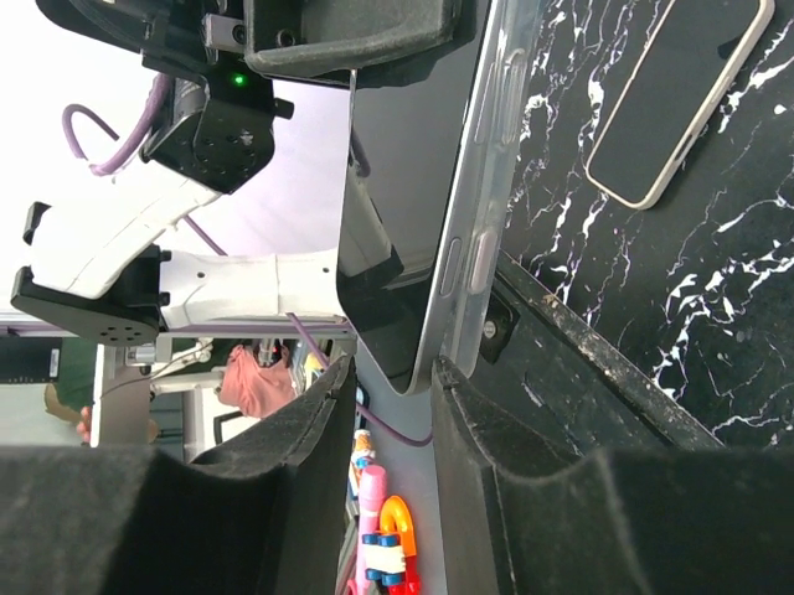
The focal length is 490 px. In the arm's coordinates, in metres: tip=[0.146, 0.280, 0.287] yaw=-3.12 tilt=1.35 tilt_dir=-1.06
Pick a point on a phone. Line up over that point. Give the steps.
Phone: at (701, 42)
Where the gripper would land: (398, 367)
Error right in the image ~ -0.044 m (as if seen from straight overhead; perspective puts the point's pixel right of the landing spot)
Error up in the image ~ 0.233 m
Image right, in the arm's axes = (cos(yaw), sin(yaw)) = (cos(-3.12), sin(-3.12)) = (-1.000, -0.022)
Image up, in the arm's axes = (-sin(yaw), cos(yaw)) = (0.022, -1.000)
Move = error right * image right + error up * image up = -0.044 * (-1.000, -0.022) + 0.233 * (0.022, -1.000) = (0.049, -0.232) m
New position = tip + move = (0.146, 0.280) + (0.049, -0.232) = (0.195, 0.048) m
Distance to move = sqrt(0.049**2 + (-0.232)**2) = 0.237 m
Already lined up (within 0.02 m)? 0.237 >= 0.02, so no
